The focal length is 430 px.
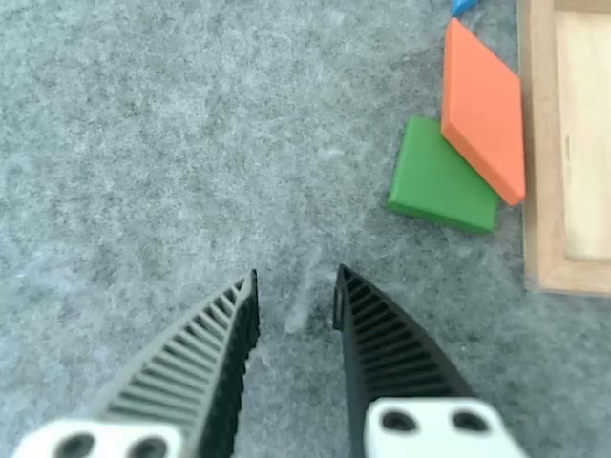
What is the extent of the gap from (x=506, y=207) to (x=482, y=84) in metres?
0.044

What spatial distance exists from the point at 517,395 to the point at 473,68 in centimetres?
11.2

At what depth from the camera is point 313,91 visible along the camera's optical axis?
0.164 m

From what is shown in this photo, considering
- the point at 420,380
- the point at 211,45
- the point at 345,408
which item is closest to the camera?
the point at 420,380

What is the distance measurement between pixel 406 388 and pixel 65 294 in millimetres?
121

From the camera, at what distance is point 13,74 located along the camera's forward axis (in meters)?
0.165

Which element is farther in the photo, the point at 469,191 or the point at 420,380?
the point at 469,191

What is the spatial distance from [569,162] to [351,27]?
96 mm

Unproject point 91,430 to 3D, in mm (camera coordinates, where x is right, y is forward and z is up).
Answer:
(-35, 71, -33)

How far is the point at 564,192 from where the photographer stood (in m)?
0.156

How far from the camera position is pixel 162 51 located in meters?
0.167

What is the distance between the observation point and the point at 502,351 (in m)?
0.145

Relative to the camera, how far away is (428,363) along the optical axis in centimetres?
9.1

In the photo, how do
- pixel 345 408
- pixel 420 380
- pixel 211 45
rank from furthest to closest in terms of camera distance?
pixel 211 45
pixel 345 408
pixel 420 380

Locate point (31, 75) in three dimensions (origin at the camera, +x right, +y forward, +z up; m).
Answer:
(-0.105, 0.165, 0.059)

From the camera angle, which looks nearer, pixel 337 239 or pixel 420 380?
pixel 420 380

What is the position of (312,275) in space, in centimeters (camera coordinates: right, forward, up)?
(0.3, 15.0, -1.6)

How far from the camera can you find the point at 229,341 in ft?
0.328

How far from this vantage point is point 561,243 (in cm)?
14.4

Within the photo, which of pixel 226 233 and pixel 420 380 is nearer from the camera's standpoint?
pixel 420 380

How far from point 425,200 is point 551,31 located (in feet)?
0.275

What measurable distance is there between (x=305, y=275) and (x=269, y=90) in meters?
0.072

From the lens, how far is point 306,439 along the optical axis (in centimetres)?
13.9
